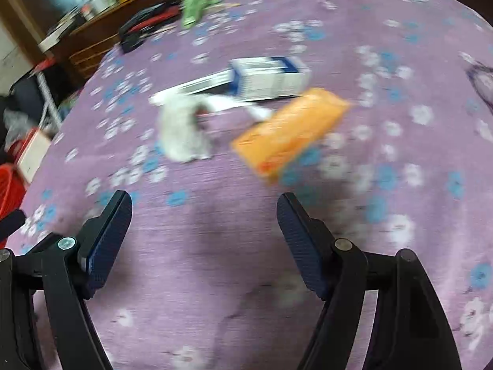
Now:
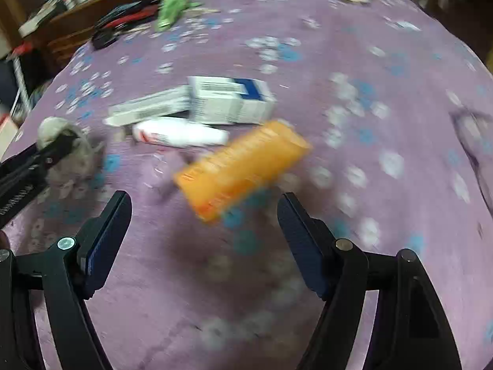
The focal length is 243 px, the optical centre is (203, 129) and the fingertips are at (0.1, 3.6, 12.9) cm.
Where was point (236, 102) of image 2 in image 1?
[278, 76]
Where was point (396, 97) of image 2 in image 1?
[417, 60]
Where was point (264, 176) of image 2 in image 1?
[314, 133]
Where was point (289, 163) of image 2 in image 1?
[334, 121]
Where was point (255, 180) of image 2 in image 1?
[308, 137]
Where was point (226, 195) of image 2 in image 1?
[284, 153]
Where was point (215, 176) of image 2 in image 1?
[271, 137]
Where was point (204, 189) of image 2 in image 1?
[263, 149]
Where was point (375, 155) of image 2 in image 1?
[406, 109]
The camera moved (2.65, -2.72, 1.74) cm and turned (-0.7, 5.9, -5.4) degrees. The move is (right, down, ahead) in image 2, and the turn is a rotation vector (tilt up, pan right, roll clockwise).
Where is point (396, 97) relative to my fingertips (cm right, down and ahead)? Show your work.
Same point in image 1: (417, 60)
Lens distortion: too large to triangulate
Depth by eye ≈ 21.1 cm
Right of the camera ≈ 22.1 cm
Down from the camera ≈ -3.7 cm
From the fingertips = (right, down, depth) - fingertips = (22.1, -3.7, 21.1) - (0.1, 3.6, 12.9) = (22.0, -7.3, 8.2) cm
Would the fingertips close on that exact spot? no
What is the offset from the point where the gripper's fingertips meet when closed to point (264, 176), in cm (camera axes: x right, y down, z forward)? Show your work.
Same point in image 1: (314, 133)
Lens distortion: small
Without the rotation = (314, 133) rotated by (0.7, -5.9, 5.4) degrees = (284, 139)
Disparity in y = 139 - 176 = -37 px
Pixels from centre = 139 - 129 = 10 px
Depth = (focal length · move down - pixels from centre · move ahead) / disparity = (243 · (-2.72) - 10 · 1.74) / (-37) = (-660.96 - 17.4) / (-37) = -678.36 / (-37) = 18.3 cm
Right of the camera = (x - centre x) · depth / focal length = (264 - 203) · 18.3 / 243 = 4.6 cm
Down from the camera = (y - centre y) · depth / focal length = (176 - 129) · 18.3 / 243 = 3.5 cm
From the fingertips = (right, down, depth) - fingertips = (4.6, 3.5, 18.3) - (0.1, 3.6, 12.9) = (4.5, -0.1, 5.4) cm
Would the fingertips close on that exact spot? no
